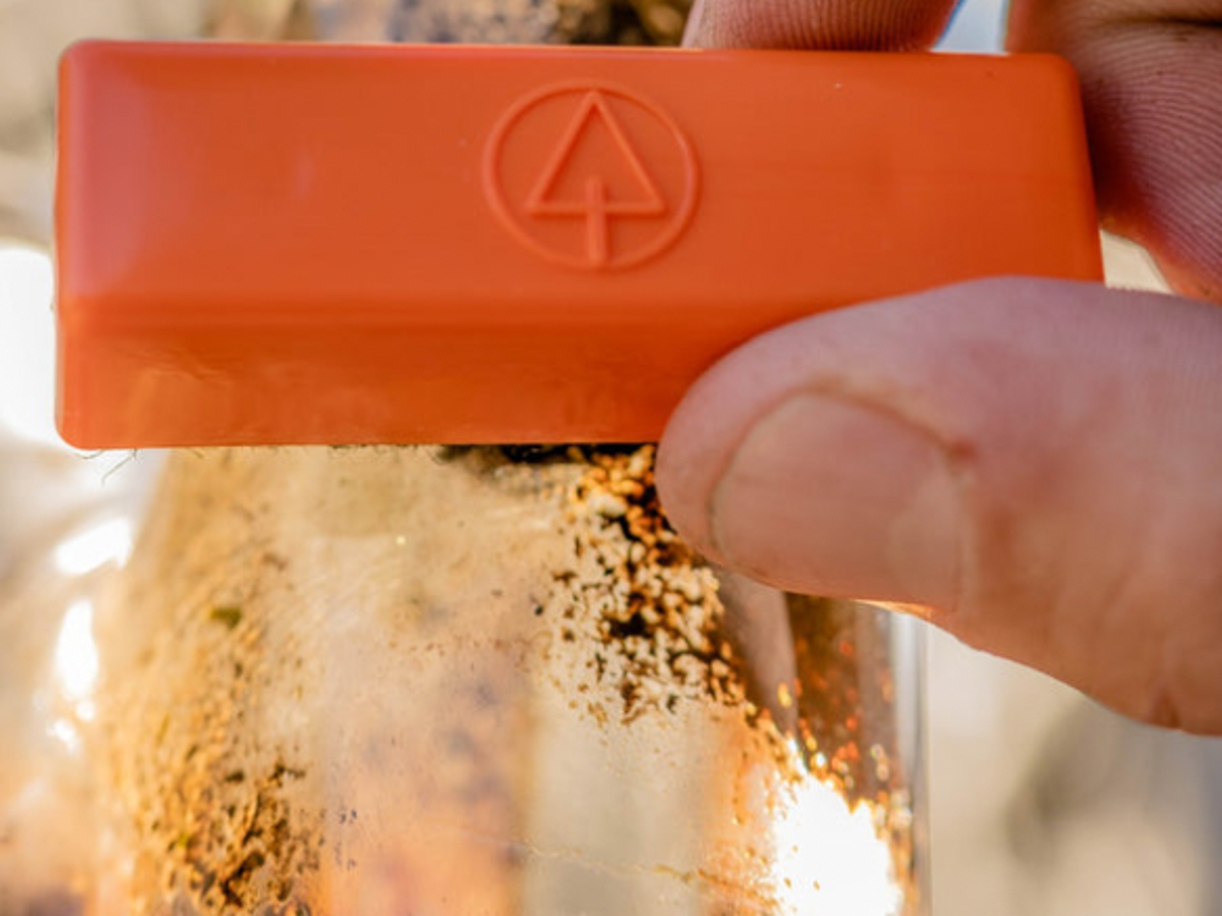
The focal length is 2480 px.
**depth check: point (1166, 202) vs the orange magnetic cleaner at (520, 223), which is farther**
Point (1166, 202).

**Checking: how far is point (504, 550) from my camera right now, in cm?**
16.6 cm.

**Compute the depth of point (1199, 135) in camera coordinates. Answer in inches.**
6.8 in.

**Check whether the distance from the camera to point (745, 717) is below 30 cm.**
Yep.

